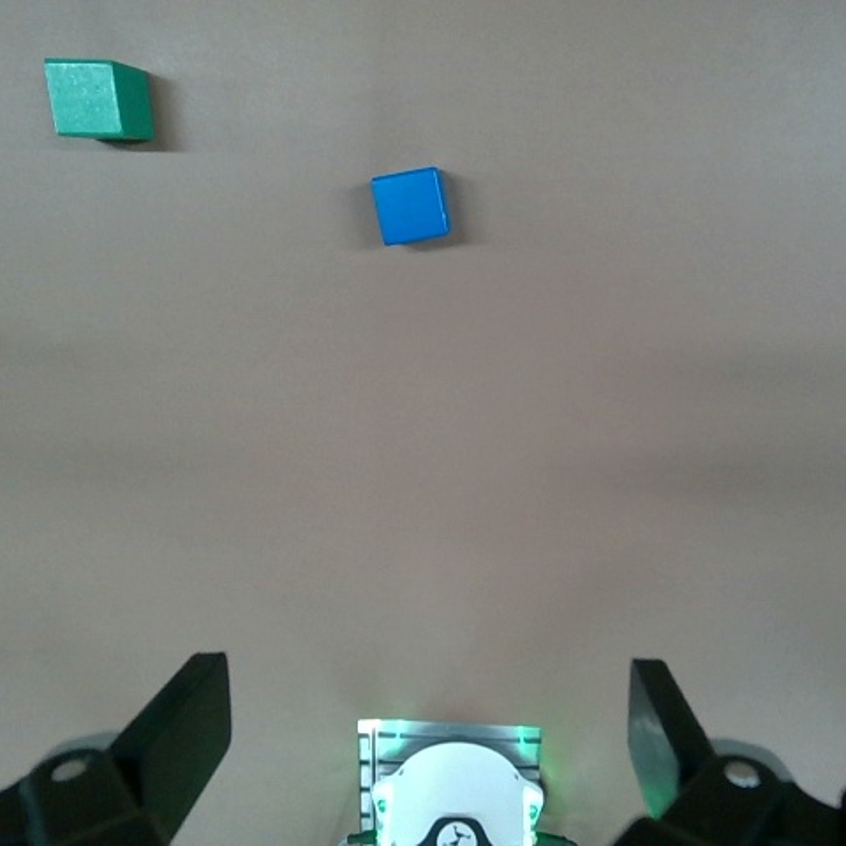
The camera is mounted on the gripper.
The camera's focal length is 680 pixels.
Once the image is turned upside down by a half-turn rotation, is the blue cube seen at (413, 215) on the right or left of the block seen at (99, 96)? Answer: Left
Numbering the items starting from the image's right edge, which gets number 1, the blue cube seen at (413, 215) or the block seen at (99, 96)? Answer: The blue cube
